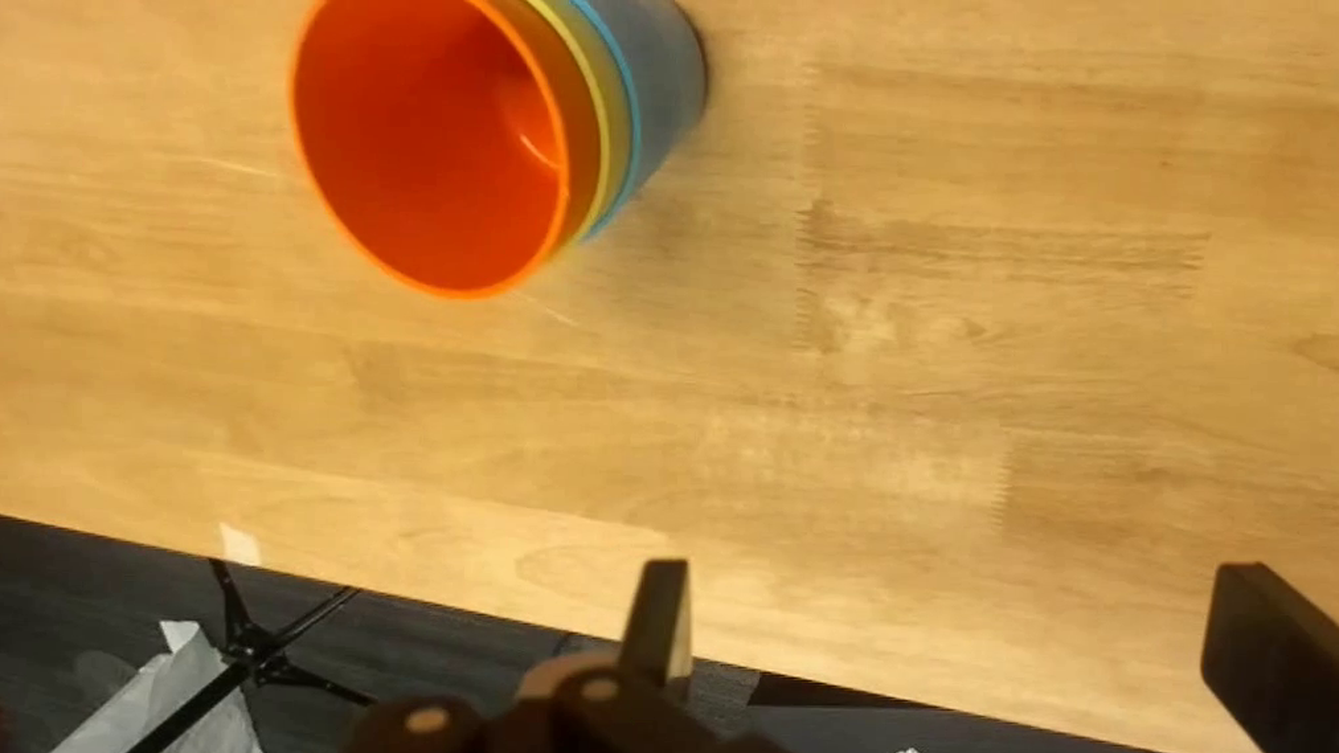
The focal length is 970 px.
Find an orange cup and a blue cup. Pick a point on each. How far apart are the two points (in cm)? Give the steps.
Orange cup: at (438, 94), depth ≈ 29.9 cm
Blue cup: at (668, 74), depth ≈ 29.2 cm
Gap across the image ≈ 7.2 cm
Depth gap = 29.9 - 29.2 = 0.7 cm
Straight-line distance = √(gap across the image² + depth gap²) = √(7.2² + 0.7²) = 7.2 cm
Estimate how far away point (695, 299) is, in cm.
37.4
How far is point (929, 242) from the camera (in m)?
0.336
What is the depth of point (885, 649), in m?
0.432
